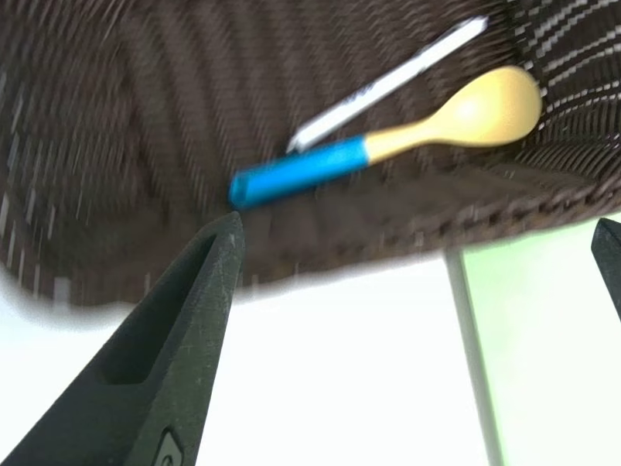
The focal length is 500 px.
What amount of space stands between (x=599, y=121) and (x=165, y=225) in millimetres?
232

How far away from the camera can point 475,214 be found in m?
0.196

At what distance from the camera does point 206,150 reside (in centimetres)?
29.2

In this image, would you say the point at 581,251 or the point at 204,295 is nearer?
the point at 204,295

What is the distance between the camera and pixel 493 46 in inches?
11.40

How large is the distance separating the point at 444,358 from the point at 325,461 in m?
0.094

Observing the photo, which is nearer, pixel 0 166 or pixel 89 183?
pixel 0 166

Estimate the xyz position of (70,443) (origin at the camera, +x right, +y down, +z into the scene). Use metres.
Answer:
(-0.030, 0.027, 0.067)

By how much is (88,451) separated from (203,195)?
9.08 inches

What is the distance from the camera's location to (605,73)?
232 mm

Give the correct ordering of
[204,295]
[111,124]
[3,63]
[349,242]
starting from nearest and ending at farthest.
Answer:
[204,295] < [349,242] < [3,63] < [111,124]

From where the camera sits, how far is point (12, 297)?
12.20 inches

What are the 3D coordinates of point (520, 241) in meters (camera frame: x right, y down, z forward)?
(0.130, 0.005, 0.296)

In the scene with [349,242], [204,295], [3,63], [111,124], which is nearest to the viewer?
[204,295]

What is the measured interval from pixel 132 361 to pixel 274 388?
9.01 inches

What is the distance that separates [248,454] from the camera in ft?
0.970

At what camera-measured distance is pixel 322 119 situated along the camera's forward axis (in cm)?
29.1

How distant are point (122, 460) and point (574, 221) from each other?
0.189 m

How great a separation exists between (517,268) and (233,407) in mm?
191

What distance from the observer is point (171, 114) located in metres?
0.294

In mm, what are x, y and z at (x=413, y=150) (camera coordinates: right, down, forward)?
(60, -48, 287)

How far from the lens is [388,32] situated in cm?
29.4
